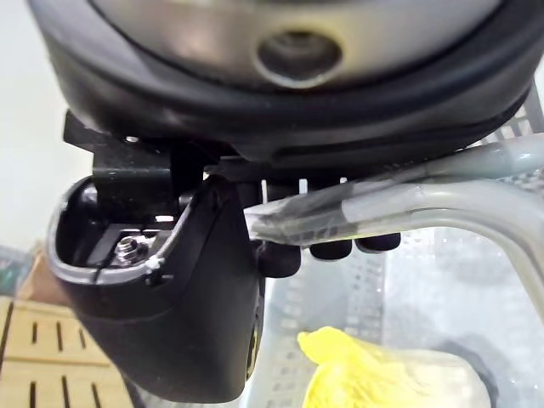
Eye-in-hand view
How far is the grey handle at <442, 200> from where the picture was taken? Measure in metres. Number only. 0.063
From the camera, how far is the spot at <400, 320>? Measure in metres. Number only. 0.328
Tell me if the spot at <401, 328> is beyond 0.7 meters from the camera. No.
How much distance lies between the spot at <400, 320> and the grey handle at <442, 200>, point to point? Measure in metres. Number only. 0.323
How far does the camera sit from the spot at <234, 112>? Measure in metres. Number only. 0.050
